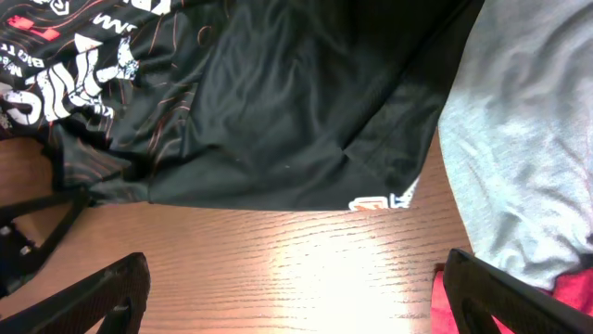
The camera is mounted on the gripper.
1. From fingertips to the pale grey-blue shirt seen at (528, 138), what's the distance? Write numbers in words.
Seven inches
